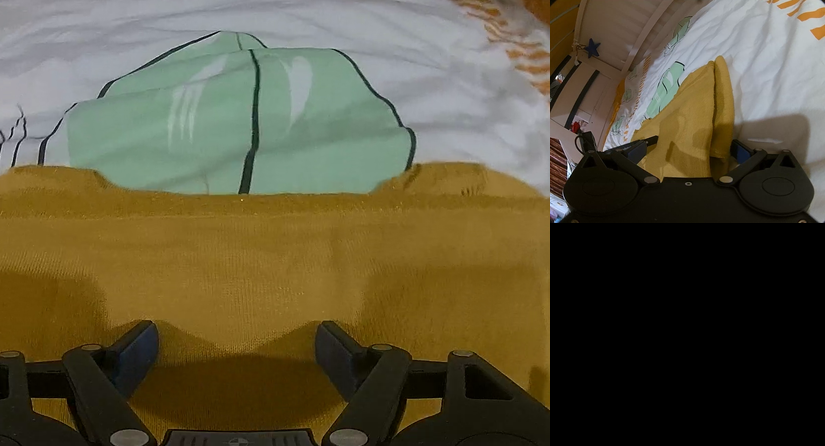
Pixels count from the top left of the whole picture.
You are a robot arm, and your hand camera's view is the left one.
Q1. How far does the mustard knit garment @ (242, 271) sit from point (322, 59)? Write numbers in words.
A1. Seven inches.

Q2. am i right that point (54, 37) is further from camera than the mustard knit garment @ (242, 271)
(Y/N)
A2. Y.

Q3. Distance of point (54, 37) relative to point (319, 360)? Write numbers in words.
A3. Fourteen inches.

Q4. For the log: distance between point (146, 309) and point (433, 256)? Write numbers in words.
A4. Five inches.

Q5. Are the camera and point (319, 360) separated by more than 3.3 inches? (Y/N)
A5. Y.

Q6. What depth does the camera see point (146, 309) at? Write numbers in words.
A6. Five inches.

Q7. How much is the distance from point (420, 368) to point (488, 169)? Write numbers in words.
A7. Seven inches.

